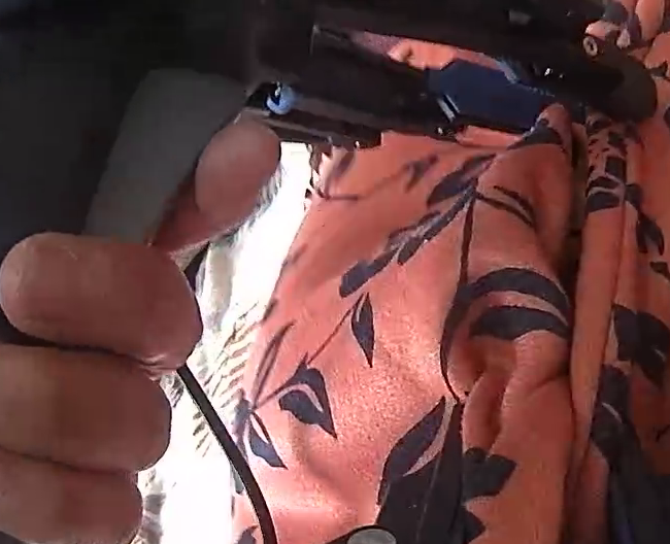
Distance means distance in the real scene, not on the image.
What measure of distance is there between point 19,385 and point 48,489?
1.8cm

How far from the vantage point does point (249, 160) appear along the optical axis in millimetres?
115

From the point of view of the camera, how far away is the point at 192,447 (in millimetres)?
501

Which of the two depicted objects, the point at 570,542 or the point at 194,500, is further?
the point at 194,500

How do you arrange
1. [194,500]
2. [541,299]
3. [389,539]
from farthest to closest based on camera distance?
[194,500]
[541,299]
[389,539]

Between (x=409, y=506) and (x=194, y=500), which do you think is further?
(x=194, y=500)

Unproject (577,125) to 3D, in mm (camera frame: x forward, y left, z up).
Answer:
(138, -56, 35)

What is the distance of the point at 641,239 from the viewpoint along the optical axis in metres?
0.118

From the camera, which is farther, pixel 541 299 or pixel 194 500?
pixel 194 500

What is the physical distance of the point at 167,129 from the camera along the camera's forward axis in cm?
10.5

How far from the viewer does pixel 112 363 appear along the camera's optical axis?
4.12 inches

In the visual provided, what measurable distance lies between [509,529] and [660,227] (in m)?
0.073

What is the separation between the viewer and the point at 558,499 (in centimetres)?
8.7

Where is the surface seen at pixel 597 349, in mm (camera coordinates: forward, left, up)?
(103, -45, -14)

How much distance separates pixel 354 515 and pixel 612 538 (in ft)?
0.214

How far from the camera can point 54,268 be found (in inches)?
3.67

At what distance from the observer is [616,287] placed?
110 millimetres

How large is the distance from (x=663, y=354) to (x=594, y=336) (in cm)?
2.1

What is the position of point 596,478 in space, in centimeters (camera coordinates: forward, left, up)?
(9.2, -4.0, -3.4)

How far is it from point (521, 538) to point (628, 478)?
0.020 m

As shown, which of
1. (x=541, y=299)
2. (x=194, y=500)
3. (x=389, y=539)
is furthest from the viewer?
(x=194, y=500)

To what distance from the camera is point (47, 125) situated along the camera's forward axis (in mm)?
93

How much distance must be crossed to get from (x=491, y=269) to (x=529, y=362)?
0.067 ft
